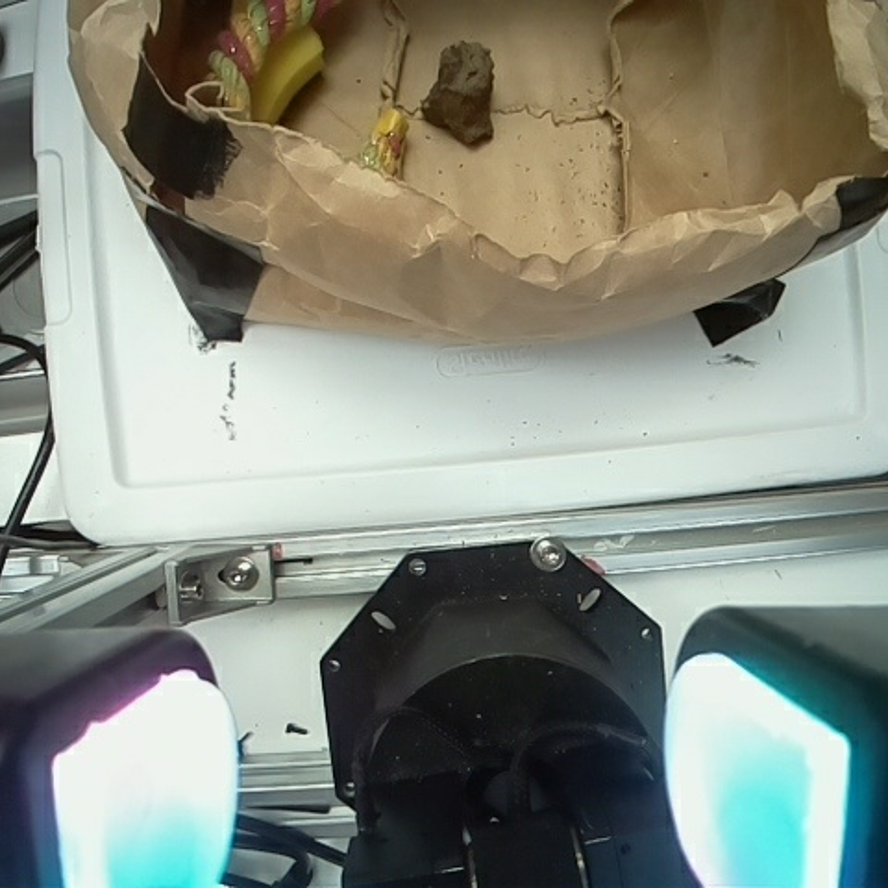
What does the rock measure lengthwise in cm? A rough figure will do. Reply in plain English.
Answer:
Somewhere around 4cm.
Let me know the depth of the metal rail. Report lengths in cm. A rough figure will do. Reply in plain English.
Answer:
Somewhere near 27cm.
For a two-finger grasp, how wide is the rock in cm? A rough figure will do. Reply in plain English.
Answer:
It measures about 3cm.
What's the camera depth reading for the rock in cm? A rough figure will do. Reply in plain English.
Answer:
25cm or so.
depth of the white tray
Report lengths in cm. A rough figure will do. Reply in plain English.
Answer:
Roughly 27cm.
